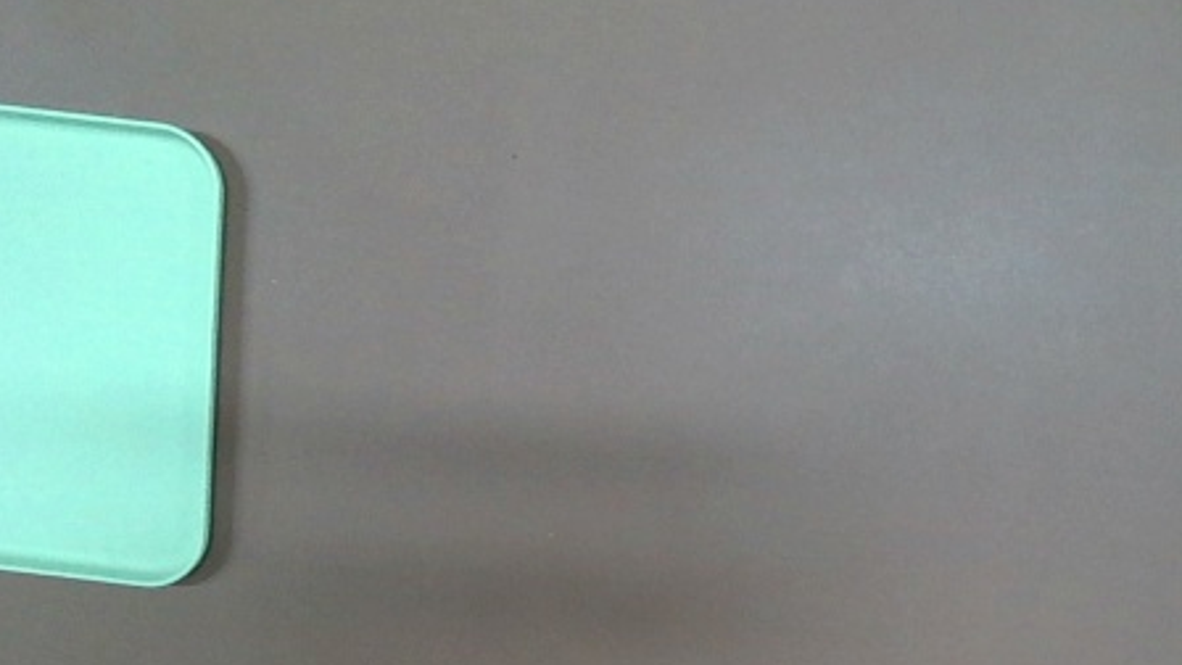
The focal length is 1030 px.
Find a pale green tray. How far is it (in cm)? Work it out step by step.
Position in the image: (56, 233)
Endpoints: (41, 572), (61, 113)
Size in the image = √((61 - 41)² + (572 - 113)²) = 459 px
True size ≈ 26.6 cm
Depth = focal length × true size / size in the image = 1030 × 26.6 / 459 = 59.7 cm
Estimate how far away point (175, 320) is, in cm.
58.3
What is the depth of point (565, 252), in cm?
57.7
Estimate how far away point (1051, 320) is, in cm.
57.7
